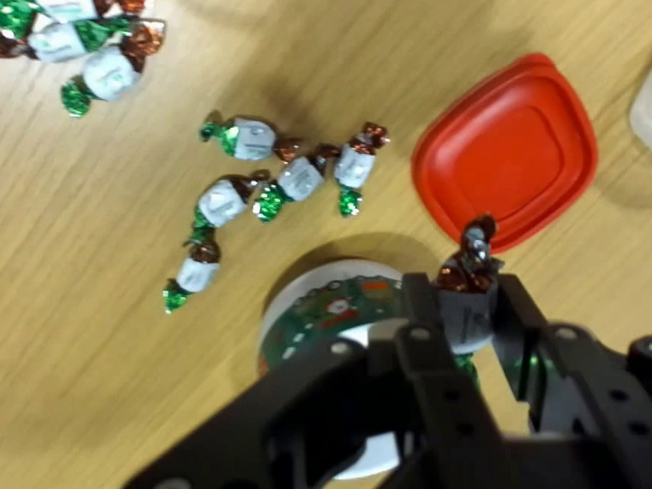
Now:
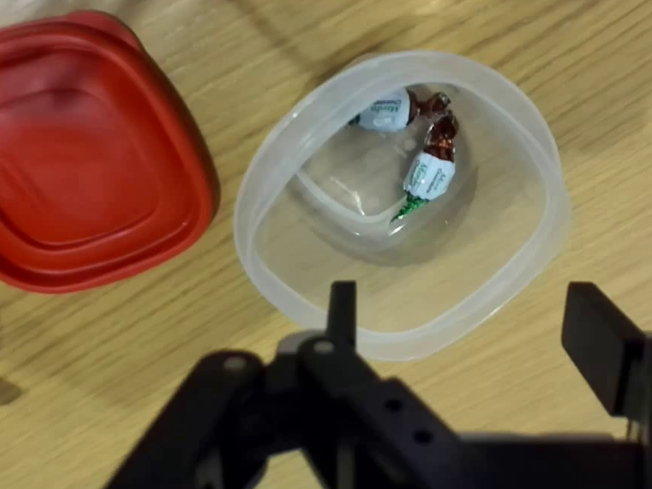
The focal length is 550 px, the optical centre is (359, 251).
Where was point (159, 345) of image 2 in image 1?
[545, 280]
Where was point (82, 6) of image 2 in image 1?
[519, 54]
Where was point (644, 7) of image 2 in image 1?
out of view
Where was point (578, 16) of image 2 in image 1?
out of view
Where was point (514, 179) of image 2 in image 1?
out of view
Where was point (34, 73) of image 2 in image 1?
[501, 105]
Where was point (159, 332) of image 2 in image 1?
[546, 270]
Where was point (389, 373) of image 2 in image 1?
out of view
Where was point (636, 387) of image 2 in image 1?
on the gripper
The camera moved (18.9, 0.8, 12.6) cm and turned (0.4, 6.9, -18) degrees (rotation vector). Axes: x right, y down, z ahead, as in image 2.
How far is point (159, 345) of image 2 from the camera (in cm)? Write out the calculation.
Same point in image 1: (545, 280)
Lens distortion: small
Corrected for the turn = (545, 280) rotated by (-0.4, -6.9, 18) degrees = (457, 327)
Disparity in x = 457 - 159 = 298 px
Pixels from centre = 457 - 359 = 98 px
Depth = (focal length × move right - pixels from centre × move ahead) / disparity = (550 × 18.9 - 98 × 12.6) / 298 = (10395 - 1234.8) / 298 = 9160.2 / 298 = 30.7 cm
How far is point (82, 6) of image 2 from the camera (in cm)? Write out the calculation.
Same point in image 1: (519, 54)
Lens distortion: small
Corrected for the turn = (519, 54) rotated by (-0.4, -6.9, 18) degrees = (500, 112)
Disparity in x = 500 - 82 = 418 px
Pixels from centre = 500 - 359 = 141 px
Depth = (focal length × move right - pixels from centre × move ahead) / disparity = (550 × 18.9 - 141 × 12.6) / 418 = (10395 - 1776.6) / 418 = 8618.4 / 418 = 20.6 cm
